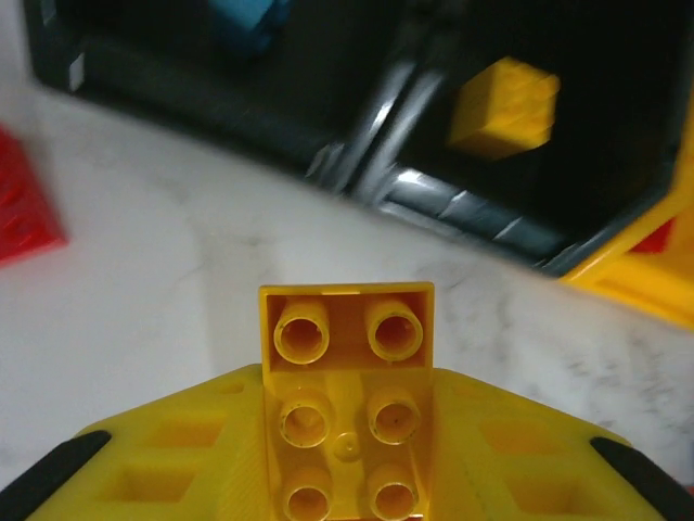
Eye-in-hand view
Determine whether the blue lego at pixel (x=249, y=20) is positioned farther from the camera than the yellow lego at pixel (x=347, y=369). True or false?
True.
Determine whether pixel (x=61, y=74) is positioned farther from the camera than pixel (x=416, y=330). True or false?
True.
Determine whether pixel (x=251, y=223) is positioned farther from the camera than pixel (x=305, y=426). True or false?
True.
Determine whether pixel (x=310, y=488) is positioned farther from the camera than pixel (x=124, y=396). True or false?
False.
Calculate the distance from pixel (x=305, y=426) to pixel (x=124, y=396). In cm, please. Leave out the unit.
14.0
Find the depth of pixel (x=37, y=111). In cm, please. Leave out the unit.
17.4
